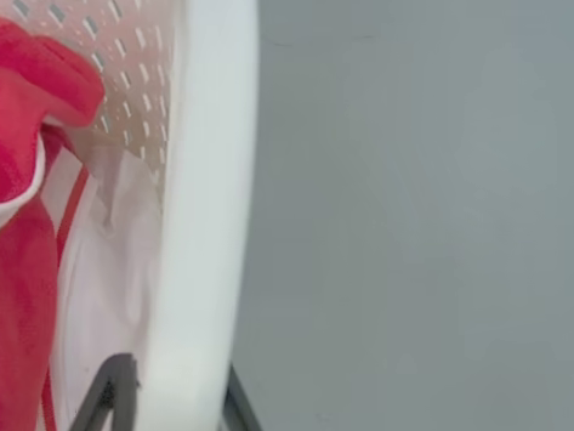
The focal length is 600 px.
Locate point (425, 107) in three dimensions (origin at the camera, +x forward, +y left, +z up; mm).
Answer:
(245, -50, 40)

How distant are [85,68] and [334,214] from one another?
110 mm

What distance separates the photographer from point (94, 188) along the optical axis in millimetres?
157

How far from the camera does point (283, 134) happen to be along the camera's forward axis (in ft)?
0.782

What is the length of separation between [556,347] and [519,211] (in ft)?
0.160

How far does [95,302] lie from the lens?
0.512 feet

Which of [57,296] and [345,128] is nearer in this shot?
[57,296]

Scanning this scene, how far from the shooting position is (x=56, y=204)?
0.152 metres

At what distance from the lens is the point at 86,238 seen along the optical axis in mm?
155

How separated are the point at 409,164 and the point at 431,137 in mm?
13

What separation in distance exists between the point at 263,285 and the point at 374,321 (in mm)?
41

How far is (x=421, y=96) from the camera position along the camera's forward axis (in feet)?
0.805

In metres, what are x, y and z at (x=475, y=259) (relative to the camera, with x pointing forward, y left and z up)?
(0.233, -0.065, -0.016)

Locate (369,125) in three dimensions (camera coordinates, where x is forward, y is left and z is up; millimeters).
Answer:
(242, -29, 33)

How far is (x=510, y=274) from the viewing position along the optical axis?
23.2 centimetres

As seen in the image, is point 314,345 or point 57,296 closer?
point 57,296

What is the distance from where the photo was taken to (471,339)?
22.7 centimetres

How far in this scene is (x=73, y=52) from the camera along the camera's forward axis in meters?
0.157

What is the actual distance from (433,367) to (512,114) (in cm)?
9.7

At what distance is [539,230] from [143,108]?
151mm
